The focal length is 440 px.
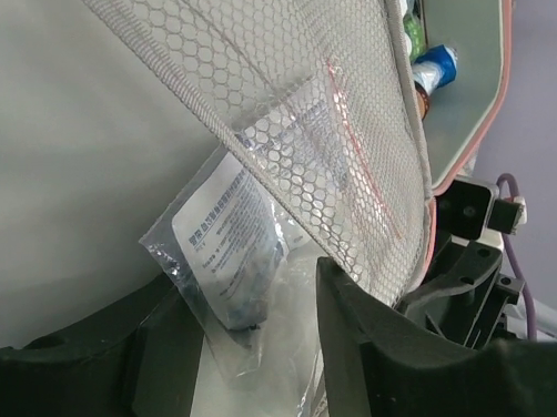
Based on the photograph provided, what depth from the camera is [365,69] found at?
0.19m

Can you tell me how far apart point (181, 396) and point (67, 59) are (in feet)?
0.30

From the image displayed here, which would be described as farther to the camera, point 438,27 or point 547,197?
point 547,197

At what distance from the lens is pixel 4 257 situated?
102 mm

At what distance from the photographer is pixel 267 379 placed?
0.15 meters

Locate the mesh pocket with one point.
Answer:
(285,74)

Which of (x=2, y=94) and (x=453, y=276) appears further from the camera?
(x=453, y=276)

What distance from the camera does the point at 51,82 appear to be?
0.11m

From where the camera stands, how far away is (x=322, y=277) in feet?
0.41

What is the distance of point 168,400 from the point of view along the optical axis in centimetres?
10.1

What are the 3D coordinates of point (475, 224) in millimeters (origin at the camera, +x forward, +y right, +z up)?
(308, 140, -12)

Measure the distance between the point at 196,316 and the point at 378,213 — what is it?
9.0 centimetres

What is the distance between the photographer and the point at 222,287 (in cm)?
12.5

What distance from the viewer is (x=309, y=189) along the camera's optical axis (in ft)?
0.47

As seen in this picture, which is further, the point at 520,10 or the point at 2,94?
the point at 520,10

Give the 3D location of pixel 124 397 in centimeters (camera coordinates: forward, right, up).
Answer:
(7.4, -2.7, -3.3)

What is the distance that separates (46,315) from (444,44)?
367 mm

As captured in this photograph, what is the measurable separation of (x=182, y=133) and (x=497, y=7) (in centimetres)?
30.9
